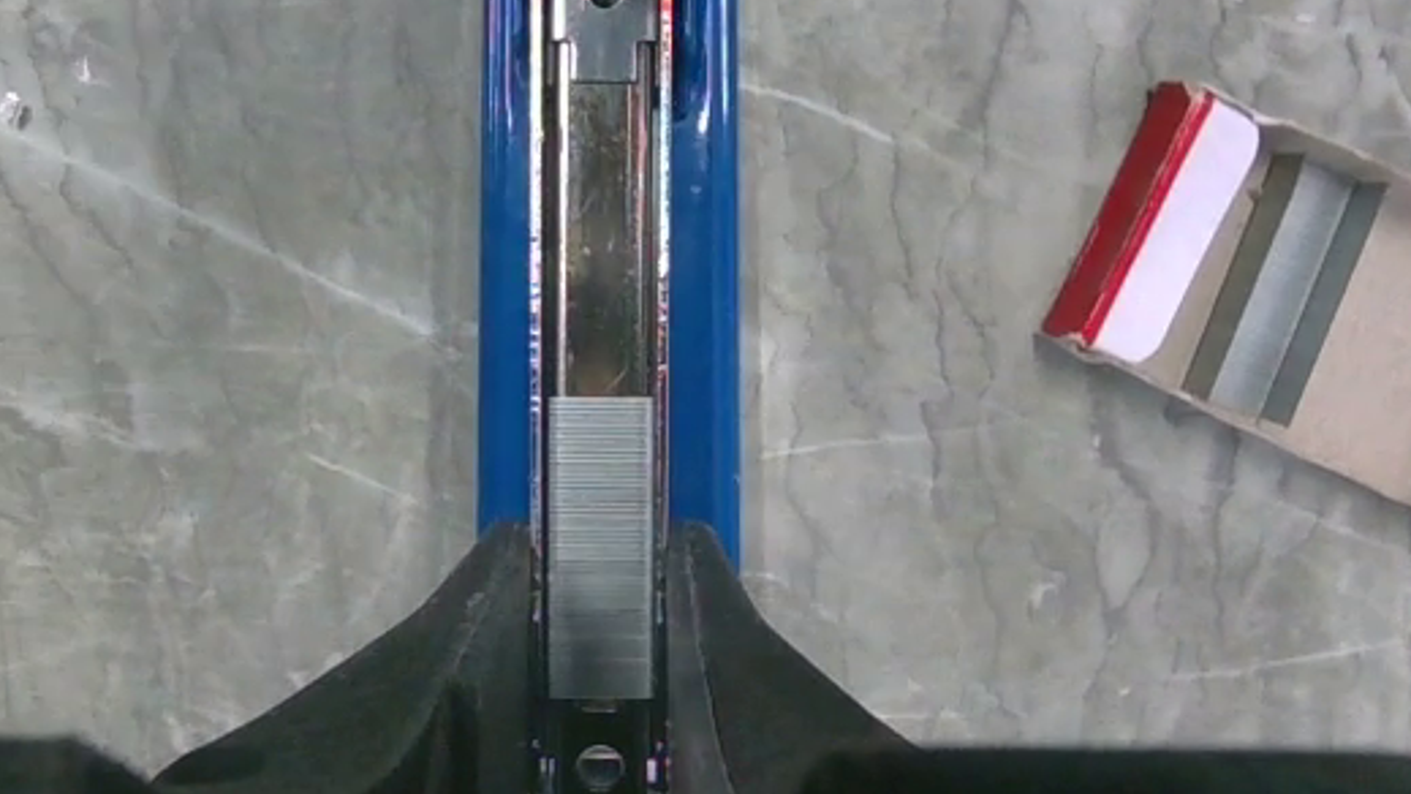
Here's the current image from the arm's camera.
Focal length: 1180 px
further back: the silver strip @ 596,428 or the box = The box.
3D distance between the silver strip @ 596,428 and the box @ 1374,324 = 4 inches.
